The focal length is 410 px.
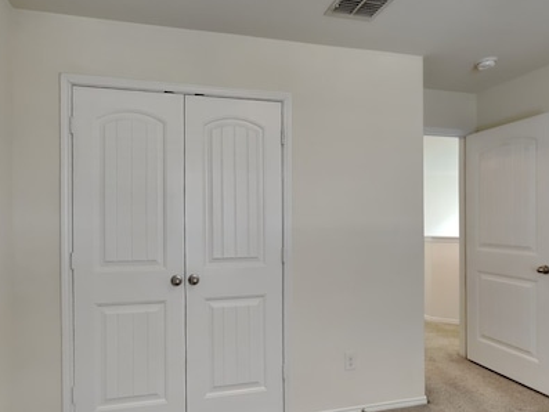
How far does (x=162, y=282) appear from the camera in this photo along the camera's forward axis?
2.23 meters

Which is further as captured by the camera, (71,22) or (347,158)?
(347,158)

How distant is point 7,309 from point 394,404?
2.39 metres

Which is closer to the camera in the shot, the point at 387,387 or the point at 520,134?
the point at 387,387

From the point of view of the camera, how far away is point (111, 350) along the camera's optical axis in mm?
2126

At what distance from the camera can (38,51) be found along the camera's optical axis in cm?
209

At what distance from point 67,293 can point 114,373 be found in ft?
1.69

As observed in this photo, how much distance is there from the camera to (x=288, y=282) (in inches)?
97.5

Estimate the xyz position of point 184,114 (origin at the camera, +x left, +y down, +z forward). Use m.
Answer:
(0.52, -0.51, 2.32)

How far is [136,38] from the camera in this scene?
228 centimetres

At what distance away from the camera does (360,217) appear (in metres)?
2.68

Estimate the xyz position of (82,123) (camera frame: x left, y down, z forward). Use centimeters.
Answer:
(103, -43, 213)

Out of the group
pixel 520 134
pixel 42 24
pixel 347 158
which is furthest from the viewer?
pixel 520 134

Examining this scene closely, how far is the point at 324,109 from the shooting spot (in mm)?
2637

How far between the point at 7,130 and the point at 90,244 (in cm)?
68

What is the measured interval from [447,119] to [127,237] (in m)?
2.85

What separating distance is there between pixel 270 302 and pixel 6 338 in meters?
1.41

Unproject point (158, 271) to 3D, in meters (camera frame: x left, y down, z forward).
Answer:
(0.66, 0.37, 2.23)

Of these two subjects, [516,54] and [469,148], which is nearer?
[516,54]

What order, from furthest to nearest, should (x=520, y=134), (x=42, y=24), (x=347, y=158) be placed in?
1. (x=520, y=134)
2. (x=347, y=158)
3. (x=42, y=24)

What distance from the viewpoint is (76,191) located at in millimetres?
2097

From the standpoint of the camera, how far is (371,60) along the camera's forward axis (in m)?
2.76

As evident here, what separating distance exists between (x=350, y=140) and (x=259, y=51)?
78cm
